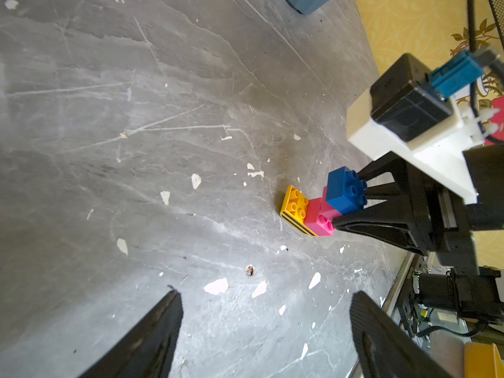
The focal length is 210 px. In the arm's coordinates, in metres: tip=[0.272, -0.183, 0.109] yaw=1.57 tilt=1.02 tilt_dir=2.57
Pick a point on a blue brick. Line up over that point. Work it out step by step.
Blue brick: at (345, 191)
Spot straight below the gripper: (182, 285)
Gap right in the image ≈ 0.100 m
Gap up in the image ≈ 0.070 m
Image right, in the arm's axes = (cos(yaw), sin(yaw)) = (cos(1.57), sin(1.57)) = (0.001, 1.000)
Image up, in the arm's axes = (-sin(yaw), cos(yaw)) = (-1.000, 0.001)
Move = gap right * image right + gap up * image up = 0.100 * (0.001, 1.000) + 0.070 * (-1.000, 0.001) = (-0.070, 0.100) m
Goal = tip + move = (0.272, -0.183) + (-0.070, 0.100) = (0.202, -0.083) m
Distance to move = sqrt((-0.070)^2 + 0.100^2) = 0.122 m
Lined up before the move (within 0.02 m)? 0.122 >= 0.02, so no
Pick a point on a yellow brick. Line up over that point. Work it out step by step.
Yellow brick: at (294, 204)
Spot straight below the gripper: (182, 285)
Gap right in the image ≈ 0.108 m
Gap up in the image ≈ 0.072 m
Image right, in the arm's axes = (cos(yaw), sin(yaw)) = (cos(1.57), sin(1.57)) = (0.001, 1.000)
Image up, in the arm's axes = (-sin(yaw), cos(yaw)) = (-1.000, 0.001)
Move = gap right * image right + gap up * image up = 0.108 * (0.001, 1.000) + 0.072 * (-1.000, 0.001) = (-0.072, 0.108) m
Goal = tip + move = (0.272, -0.183) + (-0.072, 0.108) = (0.200, -0.075) m
Distance to move = sqrt((-0.072)^2 + 0.108^2) = 0.130 m
Lined up before the move (within 0.02 m)? 0.130 >= 0.02, so no
